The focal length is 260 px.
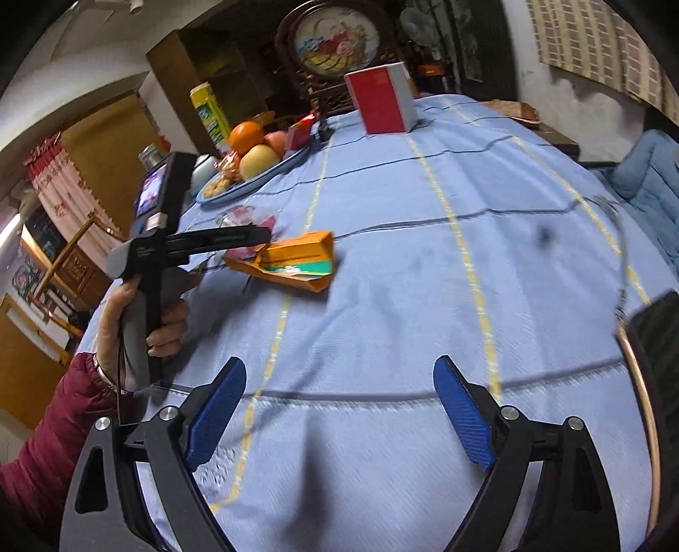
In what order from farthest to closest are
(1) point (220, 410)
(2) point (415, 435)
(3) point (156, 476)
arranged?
(2) point (415, 435)
(1) point (220, 410)
(3) point (156, 476)

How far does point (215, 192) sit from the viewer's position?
0.472 m

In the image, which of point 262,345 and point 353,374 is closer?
point 353,374

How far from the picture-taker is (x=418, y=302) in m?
0.182

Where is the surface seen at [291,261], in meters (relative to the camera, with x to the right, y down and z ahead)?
(-0.046, -0.026, 0.238)

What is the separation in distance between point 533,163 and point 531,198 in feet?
0.251

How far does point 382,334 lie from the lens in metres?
0.174

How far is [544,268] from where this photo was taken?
0.516ft

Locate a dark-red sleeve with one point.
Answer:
(65, 419)

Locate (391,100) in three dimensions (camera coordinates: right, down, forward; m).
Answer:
(0.092, -0.346, 0.380)

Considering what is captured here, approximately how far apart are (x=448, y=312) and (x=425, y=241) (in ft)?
0.254

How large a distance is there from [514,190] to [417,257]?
149 mm

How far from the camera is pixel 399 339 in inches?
6.59

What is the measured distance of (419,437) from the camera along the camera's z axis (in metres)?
0.122

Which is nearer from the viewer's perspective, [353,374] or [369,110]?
[353,374]

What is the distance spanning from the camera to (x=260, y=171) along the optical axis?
0.438 meters

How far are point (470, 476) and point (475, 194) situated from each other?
25.5cm

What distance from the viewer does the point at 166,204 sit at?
0.175 m
